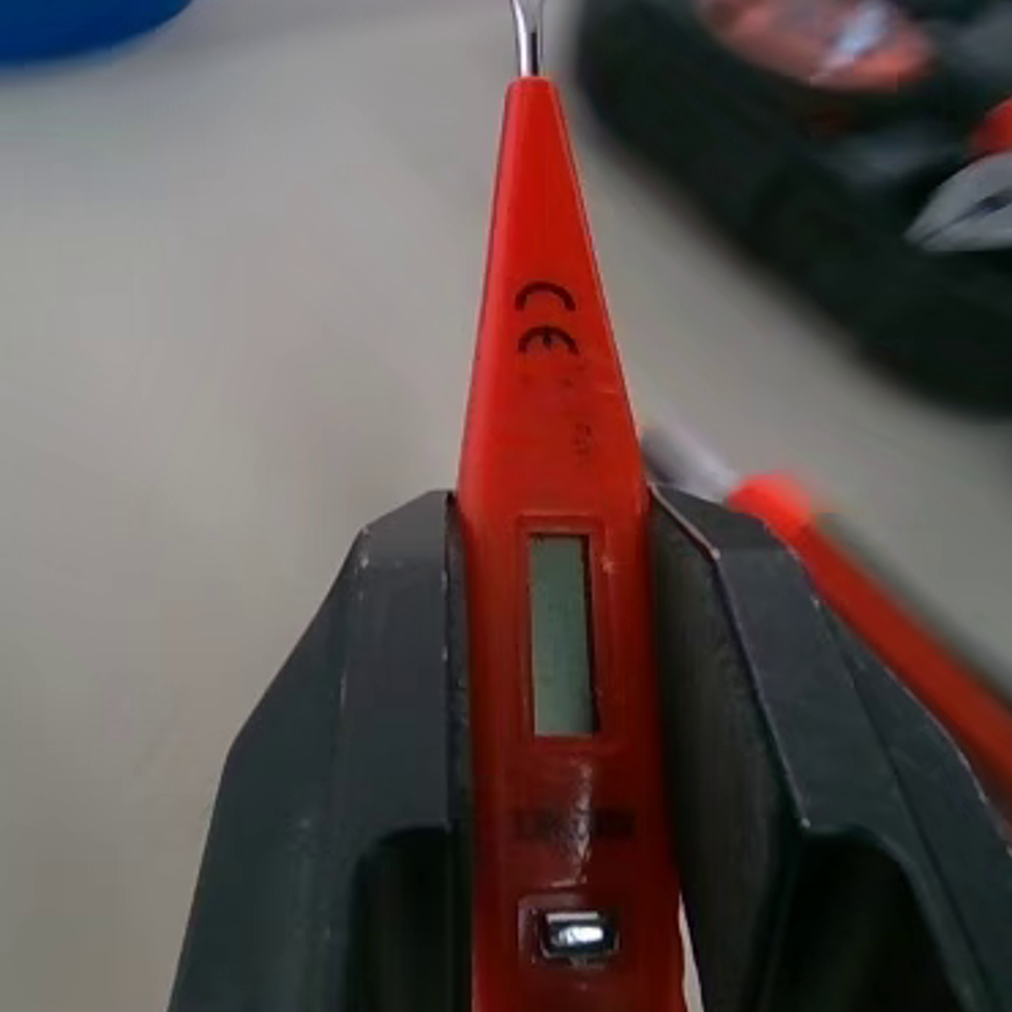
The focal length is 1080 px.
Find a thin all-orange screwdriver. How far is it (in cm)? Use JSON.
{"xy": [538, 456], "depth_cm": 9.0}
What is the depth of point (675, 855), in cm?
7.7
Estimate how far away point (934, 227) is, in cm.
18.9
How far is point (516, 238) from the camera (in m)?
0.10
